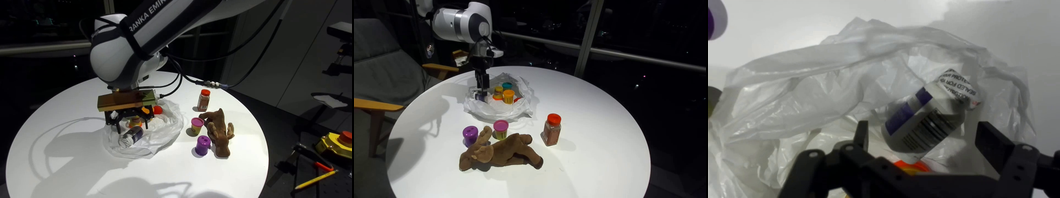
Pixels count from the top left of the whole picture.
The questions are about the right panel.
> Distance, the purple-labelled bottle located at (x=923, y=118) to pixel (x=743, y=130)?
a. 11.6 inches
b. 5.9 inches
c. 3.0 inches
b
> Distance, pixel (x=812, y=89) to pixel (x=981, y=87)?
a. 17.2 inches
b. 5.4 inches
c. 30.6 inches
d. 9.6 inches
b
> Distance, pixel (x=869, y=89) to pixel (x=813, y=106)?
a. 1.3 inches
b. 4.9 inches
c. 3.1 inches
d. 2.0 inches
d
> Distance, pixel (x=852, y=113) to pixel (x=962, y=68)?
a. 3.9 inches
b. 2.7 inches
a
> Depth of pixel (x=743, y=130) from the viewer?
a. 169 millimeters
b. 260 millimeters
a
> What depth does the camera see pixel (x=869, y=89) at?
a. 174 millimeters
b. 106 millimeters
a
